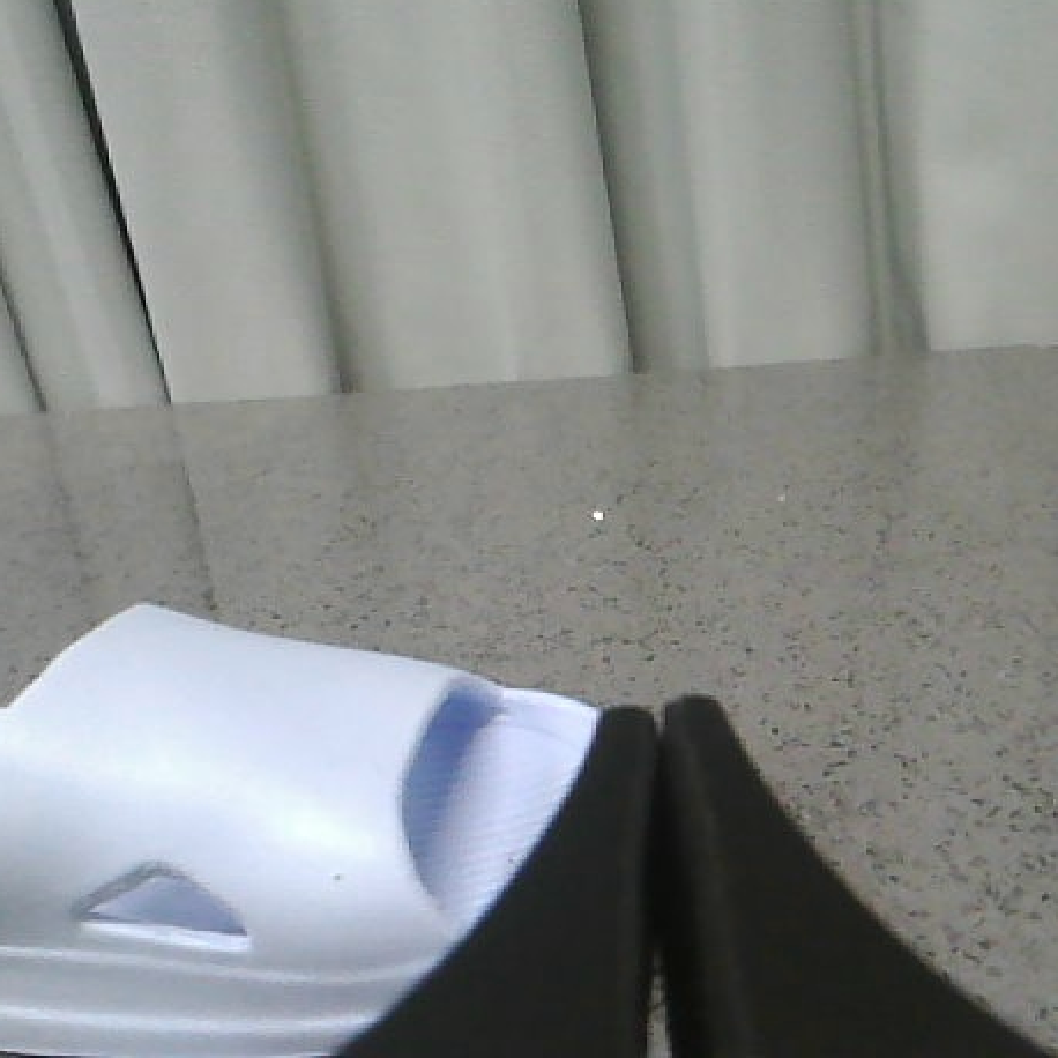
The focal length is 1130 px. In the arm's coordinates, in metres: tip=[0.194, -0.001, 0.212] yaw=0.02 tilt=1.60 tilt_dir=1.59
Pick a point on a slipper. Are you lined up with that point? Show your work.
Slipper: at (215, 862)
Going straight down, the gripper lands: below the image
Error right in the image: about -0.087 m
Error up in the image: about 0.073 m
Image right, in the arm's axes = (cos(yaw), sin(yaw)) = (cos(0.02), sin(0.02)) = (1.000, 0.020)
Image up, in the arm's axes = (-sin(yaw), cos(yaw)) = (-0.020, 1.000)
Move = error right * image right + error up * image up = -0.087 * (1.000, 0.020) + 0.073 * (-0.020, 1.000) = (-0.088, 0.071) m
Goal = tip + move = (0.194, -0.001) + (-0.088, 0.071) = (0.106, 0.070) m
Length of the move = sqrt((-0.088)^2 + 0.071^2) = 0.113 m
Lined up (within 0.02 m)? 0.113 >= 0.02, so no
